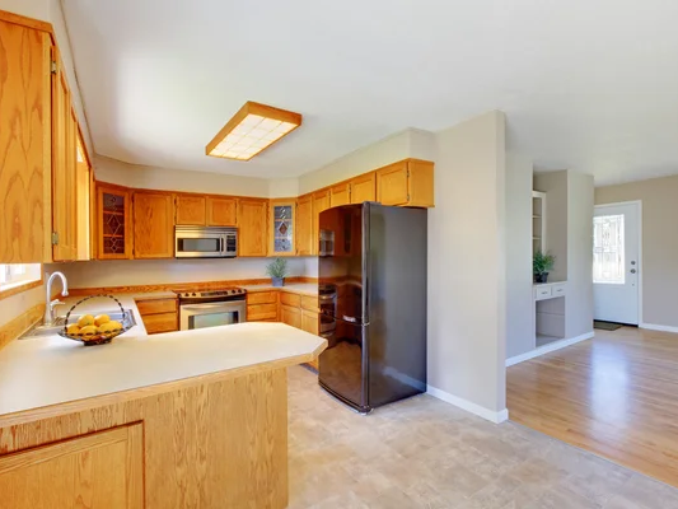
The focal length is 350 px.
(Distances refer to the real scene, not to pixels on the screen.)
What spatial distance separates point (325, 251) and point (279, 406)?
1954 mm

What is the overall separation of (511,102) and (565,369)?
3093 mm

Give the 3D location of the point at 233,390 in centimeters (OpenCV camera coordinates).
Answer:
(-50, 64, 165)

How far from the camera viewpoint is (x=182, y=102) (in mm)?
2648

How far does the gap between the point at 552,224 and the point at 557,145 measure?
1664 millimetres

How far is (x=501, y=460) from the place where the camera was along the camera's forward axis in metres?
2.27

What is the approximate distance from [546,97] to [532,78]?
401 mm

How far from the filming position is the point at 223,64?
2.12 m

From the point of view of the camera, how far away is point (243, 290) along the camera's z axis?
468 centimetres

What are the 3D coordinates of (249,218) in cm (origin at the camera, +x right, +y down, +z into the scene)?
(-129, -53, 506)

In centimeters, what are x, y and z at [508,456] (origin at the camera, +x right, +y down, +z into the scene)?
(114, 136, 231)

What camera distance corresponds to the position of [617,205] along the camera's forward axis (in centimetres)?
607

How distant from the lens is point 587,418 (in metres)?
2.81

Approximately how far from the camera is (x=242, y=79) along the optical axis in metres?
2.30

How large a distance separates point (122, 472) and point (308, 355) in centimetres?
85

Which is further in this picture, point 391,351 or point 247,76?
point 391,351

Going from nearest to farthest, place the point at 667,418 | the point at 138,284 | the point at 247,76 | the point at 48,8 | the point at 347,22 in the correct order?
the point at 48,8, the point at 347,22, the point at 247,76, the point at 667,418, the point at 138,284

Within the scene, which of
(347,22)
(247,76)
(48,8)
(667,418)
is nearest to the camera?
(48,8)

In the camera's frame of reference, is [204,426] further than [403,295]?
No

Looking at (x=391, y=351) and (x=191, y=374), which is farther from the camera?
(x=391, y=351)

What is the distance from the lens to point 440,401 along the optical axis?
3.15 metres

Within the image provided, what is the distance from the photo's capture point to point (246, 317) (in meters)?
4.66

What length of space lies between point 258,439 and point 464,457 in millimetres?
1440
